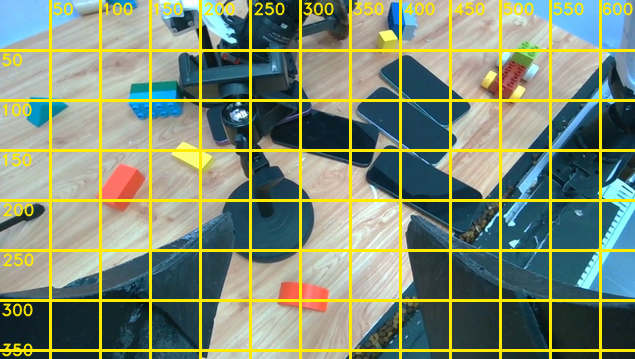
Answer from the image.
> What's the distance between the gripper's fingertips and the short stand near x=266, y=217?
9.5 in in a straight line.
